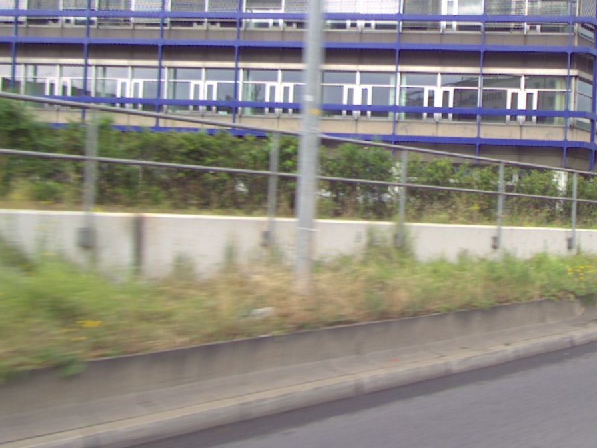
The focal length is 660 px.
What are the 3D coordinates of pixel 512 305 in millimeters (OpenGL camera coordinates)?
(2396, -878, -7186)

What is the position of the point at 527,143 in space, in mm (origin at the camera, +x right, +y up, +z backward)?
(9443, 3227, -26285)

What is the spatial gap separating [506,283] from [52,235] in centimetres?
480

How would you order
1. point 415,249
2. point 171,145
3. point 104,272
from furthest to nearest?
point 171,145 > point 415,249 > point 104,272

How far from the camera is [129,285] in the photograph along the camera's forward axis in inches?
256

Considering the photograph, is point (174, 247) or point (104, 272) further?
point (174, 247)

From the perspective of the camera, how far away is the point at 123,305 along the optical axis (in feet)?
18.9

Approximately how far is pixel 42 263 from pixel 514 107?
23.9 m

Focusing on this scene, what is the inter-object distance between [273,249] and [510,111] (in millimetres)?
21366

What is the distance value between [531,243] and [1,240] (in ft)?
24.9

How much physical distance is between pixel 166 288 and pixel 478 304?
320 cm

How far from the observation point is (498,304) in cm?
710

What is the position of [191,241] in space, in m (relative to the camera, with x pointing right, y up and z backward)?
(-1.12, -0.17, -7.35)

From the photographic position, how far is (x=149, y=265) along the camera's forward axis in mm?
7135

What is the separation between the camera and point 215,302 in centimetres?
607

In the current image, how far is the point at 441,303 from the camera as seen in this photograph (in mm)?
6778

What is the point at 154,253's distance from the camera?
7.17 m

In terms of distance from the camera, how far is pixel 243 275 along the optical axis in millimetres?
6704

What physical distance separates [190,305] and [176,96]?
91.0 feet

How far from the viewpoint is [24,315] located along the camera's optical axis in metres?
5.30

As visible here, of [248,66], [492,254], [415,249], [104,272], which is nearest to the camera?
[104,272]

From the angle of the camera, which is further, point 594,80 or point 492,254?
point 594,80

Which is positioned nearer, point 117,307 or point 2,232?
point 117,307
